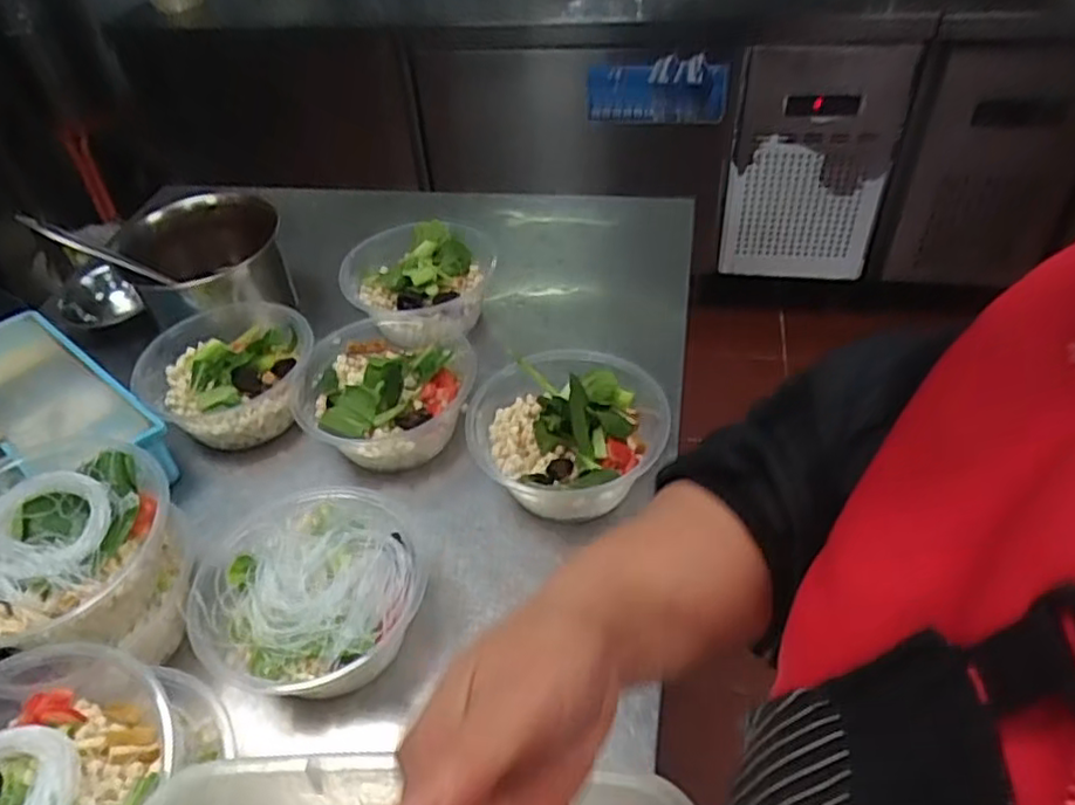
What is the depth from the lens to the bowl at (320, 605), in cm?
56.8
